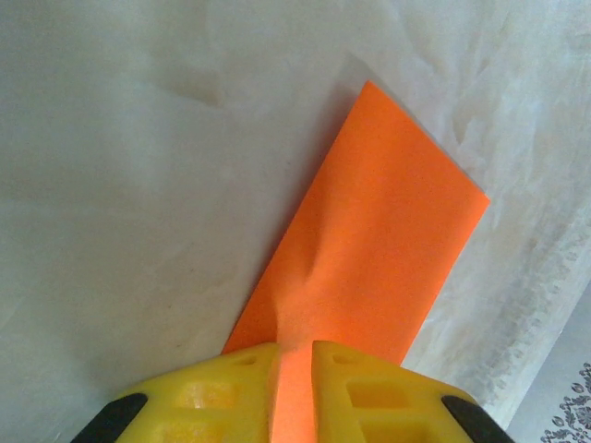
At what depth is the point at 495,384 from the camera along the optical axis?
0.32 m

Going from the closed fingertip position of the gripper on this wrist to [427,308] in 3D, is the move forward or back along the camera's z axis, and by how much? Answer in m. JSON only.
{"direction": "forward", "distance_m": 0.052}

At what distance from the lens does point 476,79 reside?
4.17 inches

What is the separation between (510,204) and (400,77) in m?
0.11

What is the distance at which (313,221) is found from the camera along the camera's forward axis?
83mm

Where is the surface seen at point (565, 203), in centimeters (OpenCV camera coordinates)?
(18.0, -1.4, 23.4)

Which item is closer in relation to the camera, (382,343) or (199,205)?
(199,205)

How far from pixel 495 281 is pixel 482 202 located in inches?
3.10

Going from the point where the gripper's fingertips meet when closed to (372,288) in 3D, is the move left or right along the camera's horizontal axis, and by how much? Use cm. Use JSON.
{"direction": "right", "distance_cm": 2.5}

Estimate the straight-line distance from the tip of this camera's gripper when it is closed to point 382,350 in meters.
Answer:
0.05

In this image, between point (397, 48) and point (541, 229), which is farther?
point (541, 229)

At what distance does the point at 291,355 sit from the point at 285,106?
6.4 cm

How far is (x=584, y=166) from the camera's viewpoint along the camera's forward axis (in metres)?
0.23

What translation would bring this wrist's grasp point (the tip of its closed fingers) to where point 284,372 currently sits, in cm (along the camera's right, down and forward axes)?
(-0.2, 0.6, 0.4)

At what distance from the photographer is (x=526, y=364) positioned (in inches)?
15.78

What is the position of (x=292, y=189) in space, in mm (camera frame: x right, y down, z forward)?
(1, -7, 76)

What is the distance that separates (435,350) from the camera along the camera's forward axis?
0.18 meters

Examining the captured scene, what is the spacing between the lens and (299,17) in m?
0.06

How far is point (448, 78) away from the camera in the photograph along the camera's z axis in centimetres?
9.7

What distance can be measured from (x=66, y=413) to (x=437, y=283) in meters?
0.13

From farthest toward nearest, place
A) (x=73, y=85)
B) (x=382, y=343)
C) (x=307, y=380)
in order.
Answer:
(x=382, y=343) → (x=307, y=380) → (x=73, y=85)

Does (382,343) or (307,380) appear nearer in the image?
(307,380)

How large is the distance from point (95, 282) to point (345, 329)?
0.247 ft

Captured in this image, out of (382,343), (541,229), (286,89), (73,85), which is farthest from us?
(541,229)

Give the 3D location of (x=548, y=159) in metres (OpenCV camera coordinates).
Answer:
(0.129, -0.032, 0.178)

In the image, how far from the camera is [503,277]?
20.5 cm

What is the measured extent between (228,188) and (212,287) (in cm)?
2.0
